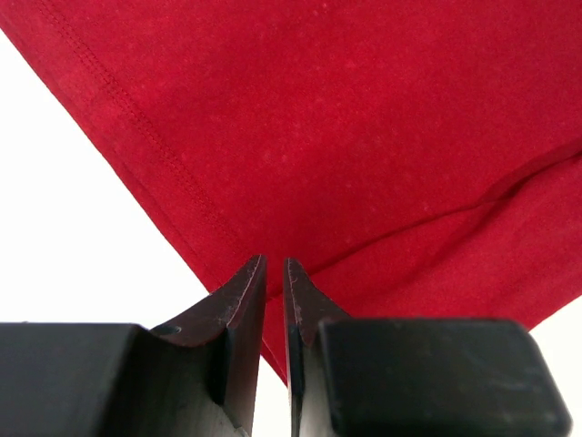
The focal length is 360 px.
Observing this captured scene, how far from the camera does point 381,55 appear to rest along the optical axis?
7.34 inches

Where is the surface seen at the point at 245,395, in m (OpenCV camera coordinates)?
(-0.011, 0.045, 0.093)

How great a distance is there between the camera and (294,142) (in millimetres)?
192

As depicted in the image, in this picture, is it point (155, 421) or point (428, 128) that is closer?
point (155, 421)

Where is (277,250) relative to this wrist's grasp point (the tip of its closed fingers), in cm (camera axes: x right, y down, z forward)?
(0.0, -0.2, 5.0)

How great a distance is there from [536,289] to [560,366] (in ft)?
0.174

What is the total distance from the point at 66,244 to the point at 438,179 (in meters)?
0.214

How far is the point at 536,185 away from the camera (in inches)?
7.20

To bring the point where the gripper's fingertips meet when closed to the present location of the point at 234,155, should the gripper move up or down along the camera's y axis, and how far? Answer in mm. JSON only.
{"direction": "up", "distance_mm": 54}

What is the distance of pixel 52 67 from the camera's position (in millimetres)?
190

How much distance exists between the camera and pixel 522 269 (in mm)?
197

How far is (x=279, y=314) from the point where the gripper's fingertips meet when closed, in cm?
6.2

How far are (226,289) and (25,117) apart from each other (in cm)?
17.5

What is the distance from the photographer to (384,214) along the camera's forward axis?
196mm

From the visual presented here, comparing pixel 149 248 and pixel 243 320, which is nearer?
pixel 243 320

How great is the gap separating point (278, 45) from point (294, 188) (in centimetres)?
7.5

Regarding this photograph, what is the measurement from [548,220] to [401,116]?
0.097m

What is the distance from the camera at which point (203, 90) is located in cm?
18.9

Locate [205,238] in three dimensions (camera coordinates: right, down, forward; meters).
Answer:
(-0.046, 0.007, 0.199)

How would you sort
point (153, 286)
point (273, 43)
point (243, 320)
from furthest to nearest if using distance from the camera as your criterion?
1. point (153, 286)
2. point (273, 43)
3. point (243, 320)

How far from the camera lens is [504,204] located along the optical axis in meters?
0.191

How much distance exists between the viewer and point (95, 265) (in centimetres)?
20.6

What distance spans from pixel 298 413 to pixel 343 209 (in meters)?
0.139

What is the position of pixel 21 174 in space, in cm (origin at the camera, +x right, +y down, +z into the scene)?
(-15.1, -2.9, 19.9)

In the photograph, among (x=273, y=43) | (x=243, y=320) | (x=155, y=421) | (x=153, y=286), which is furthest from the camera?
(x=153, y=286)

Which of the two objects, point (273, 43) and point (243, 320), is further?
point (273, 43)

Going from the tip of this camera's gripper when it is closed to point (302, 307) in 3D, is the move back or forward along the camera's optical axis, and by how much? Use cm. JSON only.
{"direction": "back", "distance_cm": 5.9}
